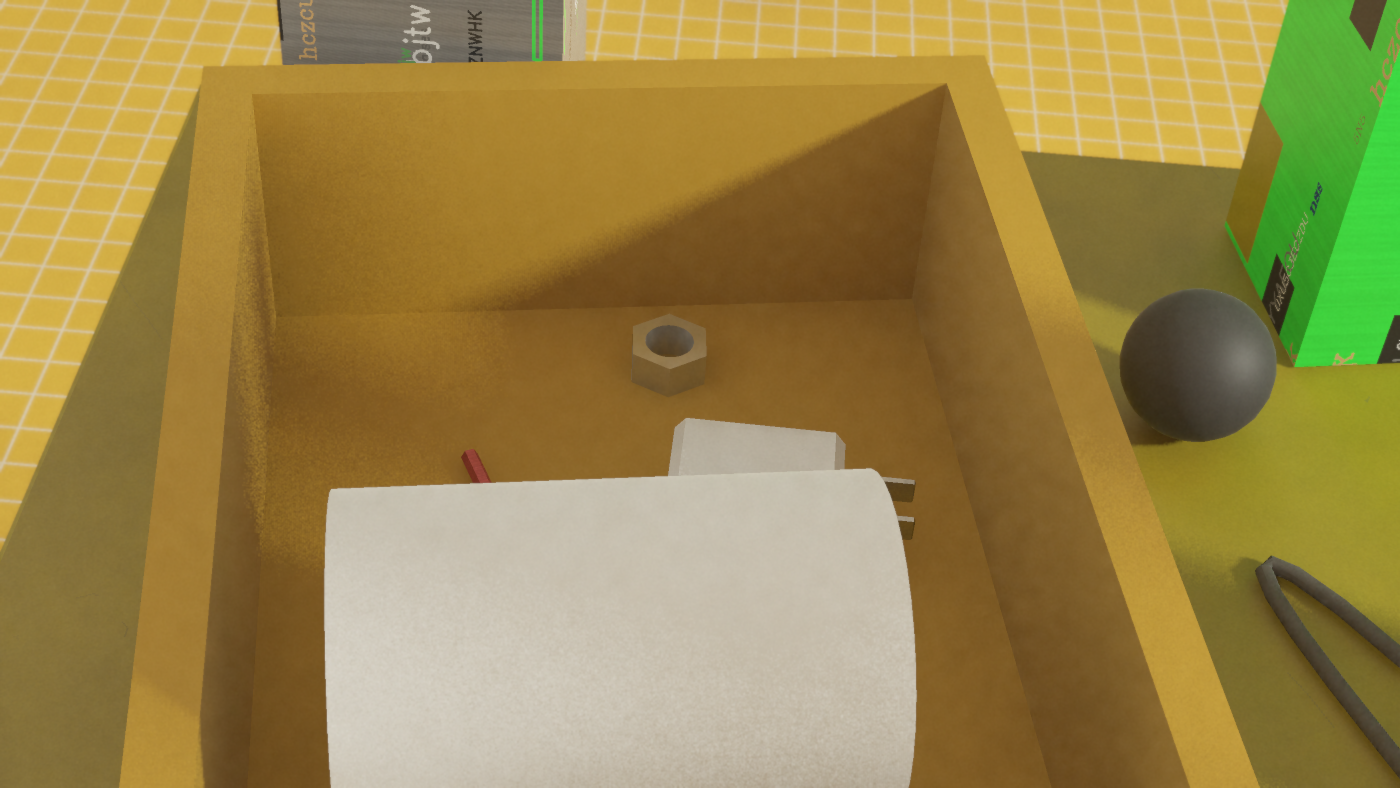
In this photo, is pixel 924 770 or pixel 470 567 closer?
pixel 470 567

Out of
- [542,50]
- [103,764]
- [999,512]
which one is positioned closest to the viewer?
[103,764]

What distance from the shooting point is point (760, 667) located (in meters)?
0.37

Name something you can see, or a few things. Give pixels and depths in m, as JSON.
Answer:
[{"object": "ball", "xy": [1198, 365], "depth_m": 0.522}]

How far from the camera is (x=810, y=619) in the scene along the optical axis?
36.9 centimetres

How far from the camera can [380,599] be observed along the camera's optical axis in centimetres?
36.3

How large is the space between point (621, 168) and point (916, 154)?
0.255 ft

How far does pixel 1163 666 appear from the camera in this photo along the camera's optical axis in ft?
1.29

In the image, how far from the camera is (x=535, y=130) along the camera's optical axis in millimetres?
529

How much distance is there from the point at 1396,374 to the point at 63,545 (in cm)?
35.5

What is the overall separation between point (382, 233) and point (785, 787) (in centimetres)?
22.7

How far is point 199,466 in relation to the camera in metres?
0.42

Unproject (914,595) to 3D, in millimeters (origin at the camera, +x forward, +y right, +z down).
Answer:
(499, 51, 48)

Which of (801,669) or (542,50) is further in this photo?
(542,50)

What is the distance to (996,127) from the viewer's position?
0.52 m

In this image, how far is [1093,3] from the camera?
7.775 feet

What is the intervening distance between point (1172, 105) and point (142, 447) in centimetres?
184.7

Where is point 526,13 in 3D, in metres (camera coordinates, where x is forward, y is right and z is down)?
(0.523, -0.044, -0.096)
